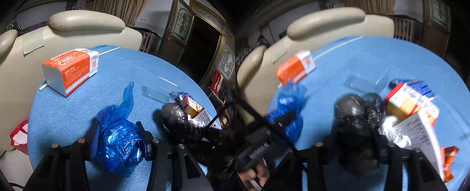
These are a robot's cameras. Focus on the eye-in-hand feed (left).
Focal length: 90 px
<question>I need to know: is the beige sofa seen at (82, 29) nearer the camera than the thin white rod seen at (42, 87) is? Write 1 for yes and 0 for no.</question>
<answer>0</answer>
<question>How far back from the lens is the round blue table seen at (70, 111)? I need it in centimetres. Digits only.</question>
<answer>16.3</answer>
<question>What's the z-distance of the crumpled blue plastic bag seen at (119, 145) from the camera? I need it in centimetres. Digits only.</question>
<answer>8.0</answer>
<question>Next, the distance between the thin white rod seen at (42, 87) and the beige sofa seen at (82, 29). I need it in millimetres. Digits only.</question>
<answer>380</answer>
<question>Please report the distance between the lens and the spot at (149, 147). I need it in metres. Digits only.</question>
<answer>0.067</answer>
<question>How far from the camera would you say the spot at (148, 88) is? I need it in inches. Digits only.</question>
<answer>10.6</answer>
